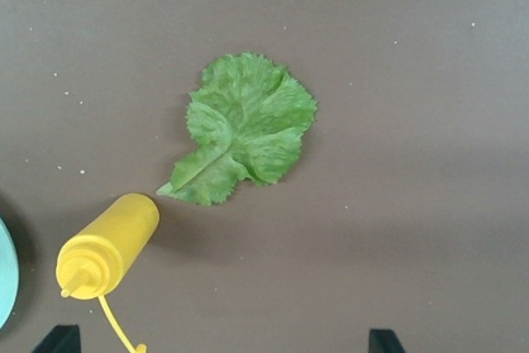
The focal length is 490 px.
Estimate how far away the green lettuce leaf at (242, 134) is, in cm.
46.7
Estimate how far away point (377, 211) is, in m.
0.483
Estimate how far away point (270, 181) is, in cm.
46.2
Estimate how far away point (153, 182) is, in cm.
48.1
